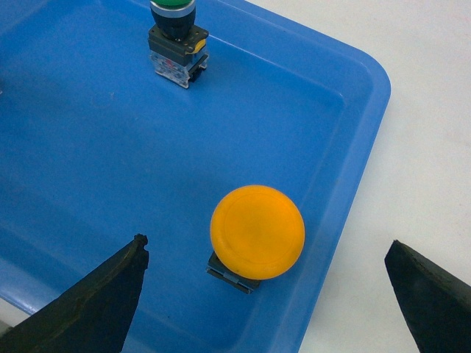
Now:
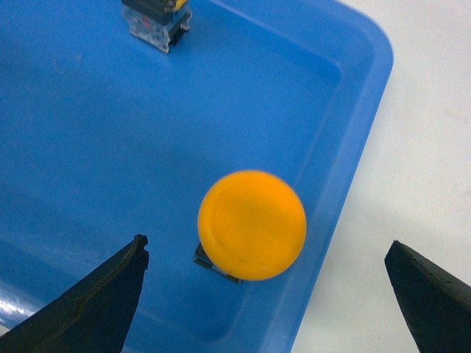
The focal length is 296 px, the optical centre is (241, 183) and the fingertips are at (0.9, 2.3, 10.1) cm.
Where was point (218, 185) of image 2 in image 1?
[227, 197]
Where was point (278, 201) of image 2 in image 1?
[280, 211]
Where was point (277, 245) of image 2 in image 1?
[278, 248]
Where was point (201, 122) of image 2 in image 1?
[215, 148]
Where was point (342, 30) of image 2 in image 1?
[343, 65]
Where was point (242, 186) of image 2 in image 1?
[248, 197]
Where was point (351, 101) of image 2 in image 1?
[353, 126]
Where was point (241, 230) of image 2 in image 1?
[246, 235]
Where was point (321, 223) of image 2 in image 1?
[324, 239]
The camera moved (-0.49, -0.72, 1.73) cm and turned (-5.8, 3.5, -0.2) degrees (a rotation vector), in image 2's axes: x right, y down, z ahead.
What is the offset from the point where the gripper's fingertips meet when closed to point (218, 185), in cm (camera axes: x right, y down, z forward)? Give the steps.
In image 1: (227, 197)
Lens distortion: small
With the camera's turn undone = (227, 197) rotated by (5.8, -3.5, 0.2) degrees = (209, 167)
Parallax in y = 167 - 185 = -18 px
Pixels from centre = 167 - 183 = -16 px
Depth = (focal length * move down - pixels from centre * move ahead) / parallax = (296 * (-0.72) - (-16) * 1.73) / (-18) = (-213.12 - (-27.68)) / (-18) = -185.44 / (-18) = 10.3 cm
Right of the camera = (x - centre x) * depth / focal length = (218 - 241) * 10.3 / 296 = -0.8 cm
Down from the camera = (y - centre y) * depth / focal length = (185 - 183) * 10.3 / 296 = 0.1 cm
From the fingertips = (right, down, depth) - fingertips = (-0.8, 0.1, 10.3) - (0.9, 2.3, 10.1) = (-1.7, -2.2, 0.2) cm
Would closing now pinch that exact spot? no
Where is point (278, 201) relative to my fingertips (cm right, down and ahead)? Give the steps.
In image 1: (280, 211)
Lens distortion: small
With the camera's turn undone = (280, 211) rotated by (5.8, -3.5, 0.2) degrees = (262, 181)
Parallax in y = 181 - 201 = -20 px
Pixels from centre = 181 - 183 = -2 px
Depth = (focal length * move down - pixels from centre * move ahead) / parallax = (296 * (-0.72) - (-2) * 1.73) / (-20) = (-213.12 - (-3.46)) / (-20) = -209.66 / (-20) = 10.5 cm
Right of the camera = (x - centre x) * depth / focal length = (278 - 241) * 10.5 / 296 = 1.3 cm
Down from the camera = (y - centre y) * depth / focal length = (201 - 183) * 10.5 / 296 = 0.6 cm
From the fingertips = (right, down, depth) - fingertips = (1.3, 0.6, 10.5) - (0.9, 2.3, 10.1) = (0.4, -1.7, 0.4) cm
Would closing now pinch that exact spot? maybe
